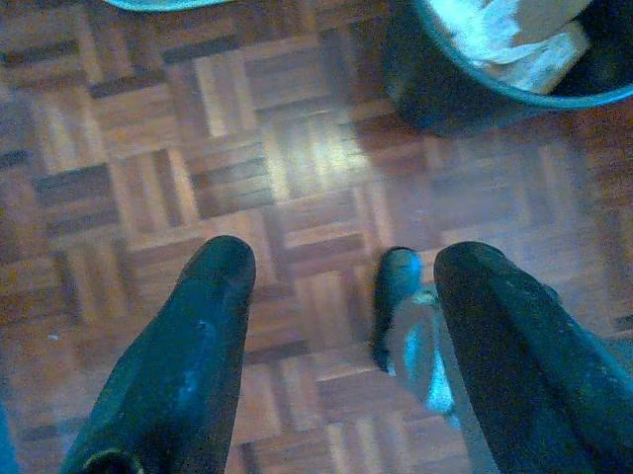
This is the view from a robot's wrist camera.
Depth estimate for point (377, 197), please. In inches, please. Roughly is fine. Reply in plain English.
The estimated depth of point (377, 197) from the camera is 25 inches.
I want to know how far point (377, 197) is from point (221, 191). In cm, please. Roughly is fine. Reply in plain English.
The Euclidean distance from point (377, 197) to point (221, 191) measures 25 centimeters.
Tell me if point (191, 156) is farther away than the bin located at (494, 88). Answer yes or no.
yes
